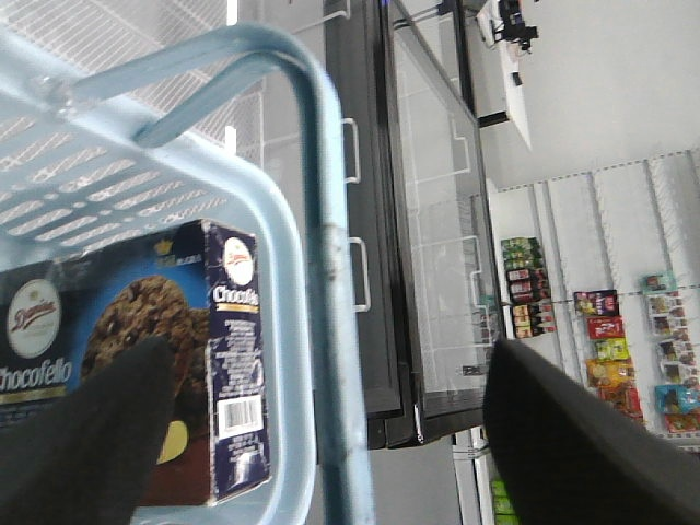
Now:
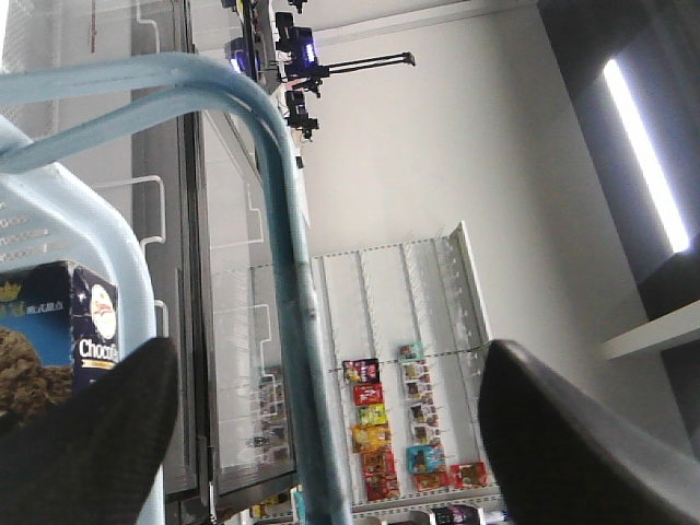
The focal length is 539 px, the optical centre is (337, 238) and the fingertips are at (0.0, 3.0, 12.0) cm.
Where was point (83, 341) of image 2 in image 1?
[218, 288]
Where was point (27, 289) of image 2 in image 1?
[176, 244]
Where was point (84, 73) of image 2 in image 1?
[169, 52]
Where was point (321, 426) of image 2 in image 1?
[332, 382]
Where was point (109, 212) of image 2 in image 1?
[249, 170]
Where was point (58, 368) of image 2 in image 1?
[199, 310]
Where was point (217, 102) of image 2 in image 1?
[276, 63]
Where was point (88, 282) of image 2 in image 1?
[222, 237]
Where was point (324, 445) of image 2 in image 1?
[334, 402]
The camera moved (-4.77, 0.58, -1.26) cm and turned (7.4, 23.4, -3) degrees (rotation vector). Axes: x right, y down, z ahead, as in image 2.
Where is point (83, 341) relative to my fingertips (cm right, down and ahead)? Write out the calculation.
Match in image 1: (218, 288)
Lens distortion: small
With the camera's turn undone = (218, 288) rotated by (-7.4, -23.4, 3) degrees = (-65, 364)
Parallax in x = -65 - 83 = -148 px
Pixels from centre = -65 - 337 = -402 px
Depth = (focal length · move right - pixels from centre · move ahead) / parallax = (539 · (-4.77) - (-402) · (-1.26)) / (-148) = (-2571.03 - 506.52) / (-148) = -3077.55 / (-148) = 20.8 cm
Right of the camera = (x - centre x) · depth / focal length = (83 - 337) · 20.8 / 539 = -9.8 cm
Down from the camera = (y - centre y) · depth / focal length = (341 - 238) · 20.8 / 539 = 4.0 cm
Offset = (right, down, depth) - fingertips = (-9.8, 4.0, 20.8) - (0.0, 3.0, 12.0) = (-9.8, 1.0, 8.8) cm
Between the fingers? no
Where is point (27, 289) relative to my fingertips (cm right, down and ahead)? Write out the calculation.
Match in image 1: (176, 244)
Lens distortion: small
With the camera's turn undone = (176, 244) rotated by (-7.4, -23.4, 3) degrees = (-122, 308)
Parallax in x = -122 - 27 = -149 px
Pixels from centre = -122 - 337 = -459 px
Depth = (focal length · move right - pixels from centre · move ahead) / parallax = (539 · (-4.77) - (-459) · (-1.26)) / (-149) = (-2571.03 - 578.34) / (-149) = -3149.37 / (-149) = 21.1 cm
Right of the camera = (x - centre x) · depth / focal length = (27 - 337) · 21.1 / 539 = -12.1 cm
Down from the camera = (y - centre y) · depth / focal length = (289 - 238) · 21.1 / 539 = 2.0 cm
Offset = (right, down, depth) - fingertips = (-12.1, 2.0, 21.1) - (0.0, 3.0, 12.0) = (-12.1, -1.0, 9.1) cm
Between the fingers? no
